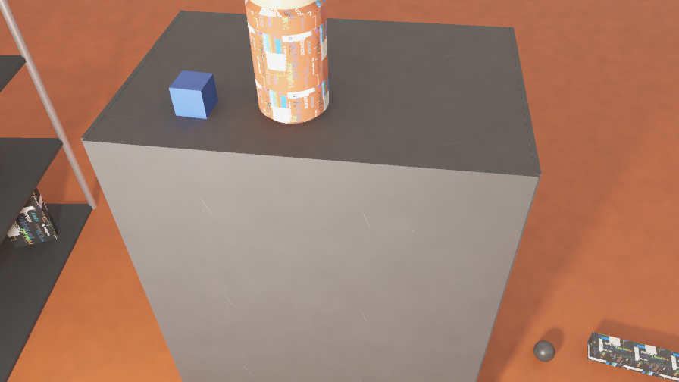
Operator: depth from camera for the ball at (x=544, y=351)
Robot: 44.0 inches
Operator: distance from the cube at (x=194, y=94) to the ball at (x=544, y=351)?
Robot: 34.5 inches
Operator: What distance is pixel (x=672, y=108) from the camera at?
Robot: 70.4 inches
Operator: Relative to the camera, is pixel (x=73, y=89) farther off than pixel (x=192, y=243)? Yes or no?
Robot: yes
